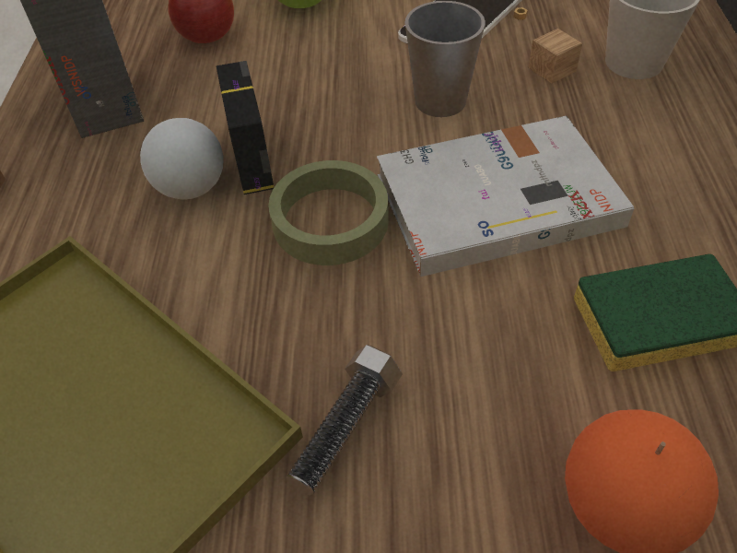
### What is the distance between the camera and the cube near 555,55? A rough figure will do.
The distance between the camera and the cube near 555,55 comes out to 0.66 m.

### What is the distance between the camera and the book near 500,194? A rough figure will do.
The distance between the camera and the book near 500,194 comes out to 0.56 m.

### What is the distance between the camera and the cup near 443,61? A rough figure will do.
The distance between the camera and the cup near 443,61 comes out to 0.60 m.

